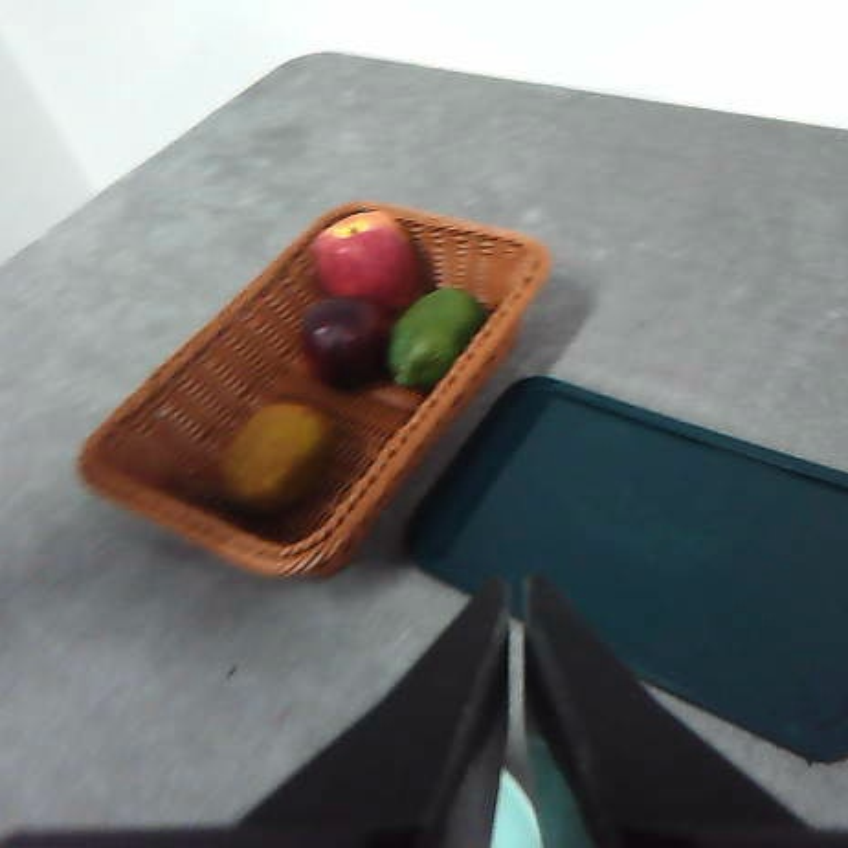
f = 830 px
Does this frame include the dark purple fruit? yes
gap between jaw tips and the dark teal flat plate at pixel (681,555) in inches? 13.9
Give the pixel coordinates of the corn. no corn visible
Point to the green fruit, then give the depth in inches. (437,331), 20.7 inches
